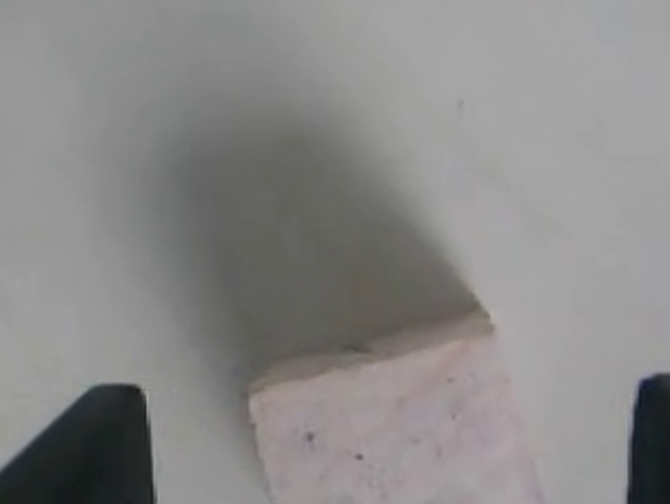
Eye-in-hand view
Question: distance from camera to the spot at <498, 34>? Tell me briefly.
Answer: About 203mm.

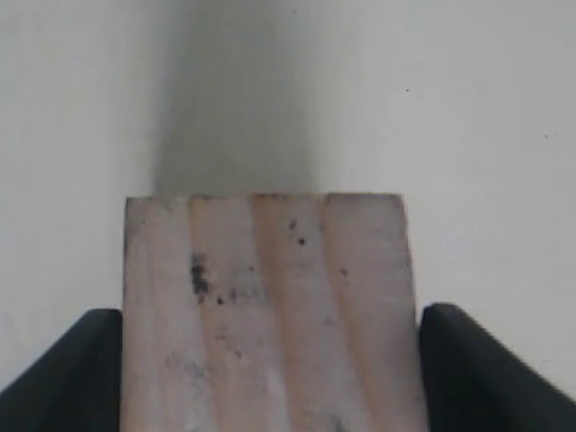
Question: distance from camera to the spot at <154, 279>? Tell me briefly.
Answer: About 119mm.

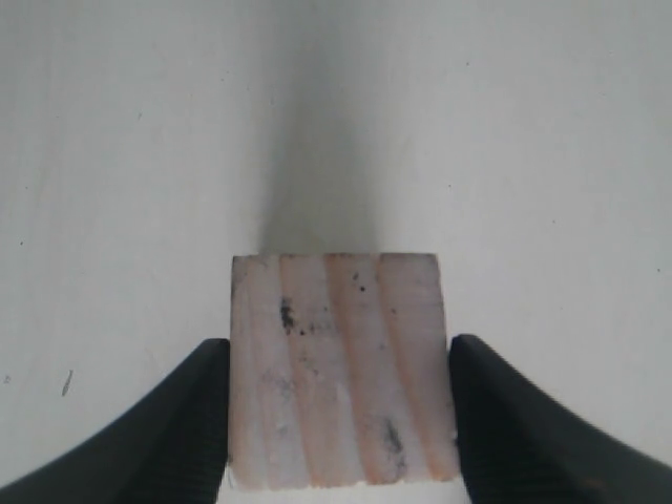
Question: distance from camera to the spot at <317, 381>? Tell me briefly.
Answer: About 94mm.

